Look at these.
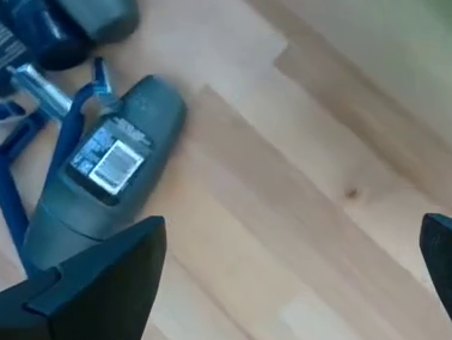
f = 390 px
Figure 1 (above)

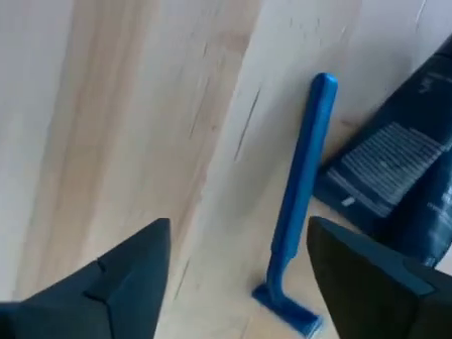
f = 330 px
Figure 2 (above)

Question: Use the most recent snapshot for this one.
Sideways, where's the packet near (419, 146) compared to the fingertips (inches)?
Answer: right by 3.1

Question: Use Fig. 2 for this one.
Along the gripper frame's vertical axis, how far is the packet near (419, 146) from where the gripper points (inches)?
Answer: up by 0.8

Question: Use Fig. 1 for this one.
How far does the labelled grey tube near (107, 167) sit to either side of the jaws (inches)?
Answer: left by 3.4

